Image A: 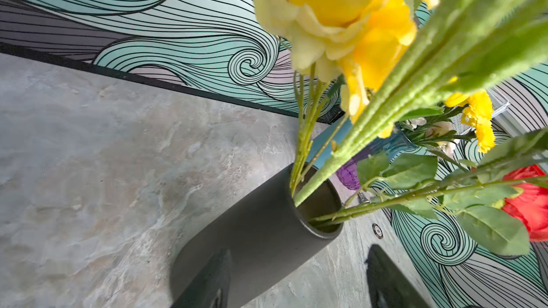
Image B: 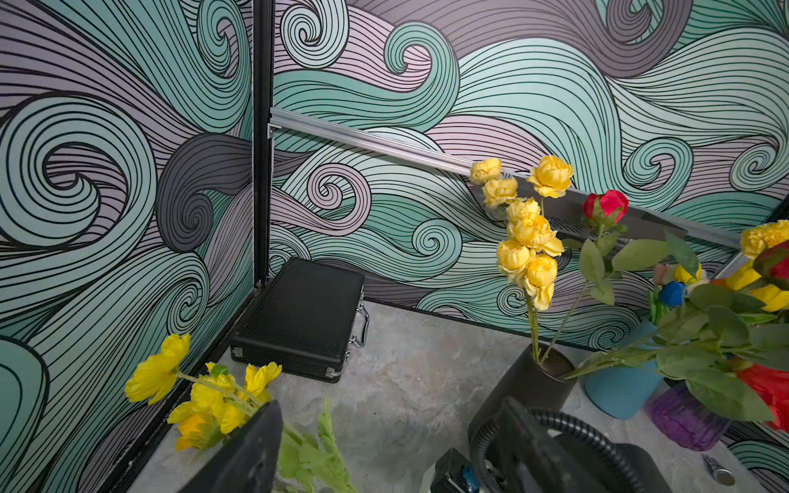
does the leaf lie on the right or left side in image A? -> right
